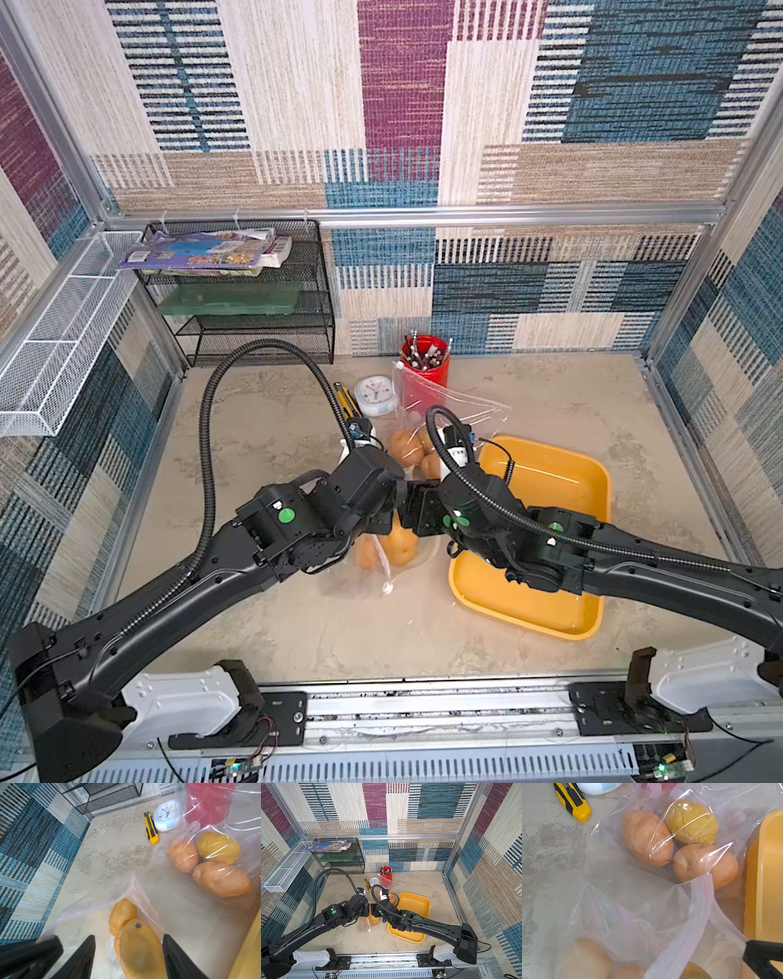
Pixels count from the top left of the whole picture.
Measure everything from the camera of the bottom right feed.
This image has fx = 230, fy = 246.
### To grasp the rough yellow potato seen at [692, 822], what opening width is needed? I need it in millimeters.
81

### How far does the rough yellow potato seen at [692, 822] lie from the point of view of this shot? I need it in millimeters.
328

